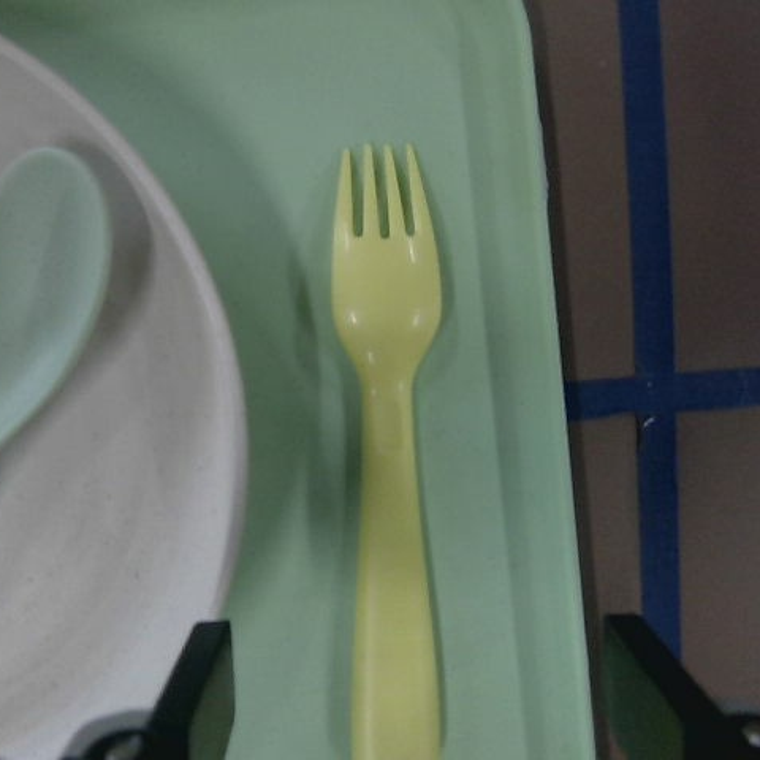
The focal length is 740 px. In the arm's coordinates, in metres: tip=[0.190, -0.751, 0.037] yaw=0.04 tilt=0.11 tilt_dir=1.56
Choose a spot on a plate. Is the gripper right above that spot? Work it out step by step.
Plate: at (62, 589)
Where the gripper would land: (408, 617)
Offset right in the picture ≈ -0.085 m
Offset up in the picture ≈ 0.008 m
Picture right, in the arm's axes = (cos(yaw), sin(yaw)) = (cos(0.04), sin(0.04)) = (0.999, 0.040)
Picture up, in the arm's axes = (-sin(yaw), cos(yaw)) = (-0.040, 0.999)
Move = offset right × picture right + offset up × picture up = -0.085 × (0.999, 0.040) + 0.008 × (-0.040, 0.999) = (-0.085, 0.005) m
Target = tip + move = (0.190, -0.751) + (-0.085, 0.005) = (0.105, -0.746) m
Length of the move = √((-0.085)² + 0.005²) = 0.085 m
Lined up (within 0.02 m)? 0.085 ≥ 0.02, so no
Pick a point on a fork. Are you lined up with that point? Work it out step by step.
Fork: at (385, 273)
Where the gripper would land: (408, 617)
Offset right in the picture ≈ -0.004 m
Offset up in the picture ≈ 0.083 m
Picture right, in the arm's axes = (cos(yaw), sin(yaw)) = (cos(0.04), sin(0.04)) = (0.999, 0.040)
Picture up, in the arm's axes = (-sin(yaw), cos(yaw)) = (-0.040, 0.999)
Move = offset right × picture right + offset up × picture up = -0.004 × (0.999, 0.040) + 0.083 × (-0.040, 0.999) = (-0.007, 0.083) m
Target = tip + move = (0.190, -0.751) + (-0.007, 0.083) = (0.183, -0.668) m
Length of the move = √((-0.007)² + 0.083²) = 0.083 m
Lined up (within 0.02 m)? 0.083 ≥ 0.02, so no
